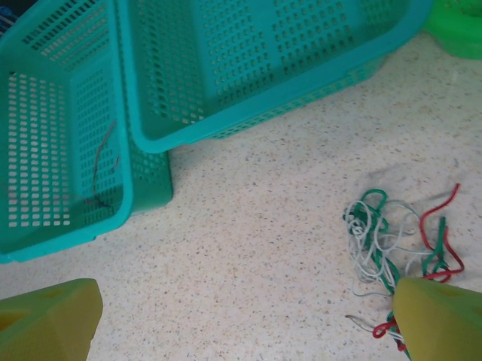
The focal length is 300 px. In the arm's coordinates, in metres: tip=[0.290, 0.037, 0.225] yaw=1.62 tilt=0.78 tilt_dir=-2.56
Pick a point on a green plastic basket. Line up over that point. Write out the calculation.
Green plastic basket: pixel (454, 22)
Where the gripper would land: (347, 256)
Error right in the picture ≈ 0.089 m
Error up in the picture ≈ 0.148 m
Picture right, in the arm's axes = (cos(yaw), sin(yaw)) = (cos(1.62), sin(1.62)) = (-0.049, 0.999)
Picture up, in the arm's axes = (-sin(yaw), cos(yaw)) = (-0.999, -0.049)
Move = error right × picture right + error up × picture up = 0.089 × (-0.049, 0.999) + 0.148 × (-0.999, -0.049) = (-0.152, 0.082) m
New position = tip + move = (0.290, 0.037) + (-0.152, 0.082) = (0.138, 0.119) m
Length of the move = √((-0.152)² + 0.082²) = 0.173 m
Already lined up (within 0.02 m)? 0.173 ≥ 0.02, so no
